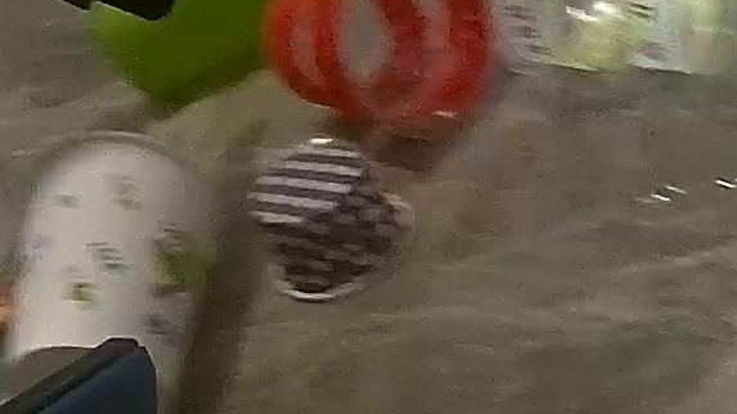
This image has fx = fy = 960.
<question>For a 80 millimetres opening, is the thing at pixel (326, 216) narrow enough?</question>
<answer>Yes.</answer>
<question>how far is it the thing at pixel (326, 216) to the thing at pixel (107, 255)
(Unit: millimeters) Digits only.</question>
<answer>69</answer>
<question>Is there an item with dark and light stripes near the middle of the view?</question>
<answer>Yes, a striped dark and light item sits near the middle.</answer>
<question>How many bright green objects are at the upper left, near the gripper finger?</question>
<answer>Just one</answer>
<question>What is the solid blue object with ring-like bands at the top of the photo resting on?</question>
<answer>The object with ring-like bands is red, not blue, and it appears to rest on a grey-brown surface.</answer>
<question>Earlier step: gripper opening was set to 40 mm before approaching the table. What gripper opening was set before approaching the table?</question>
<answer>40 mm</answer>
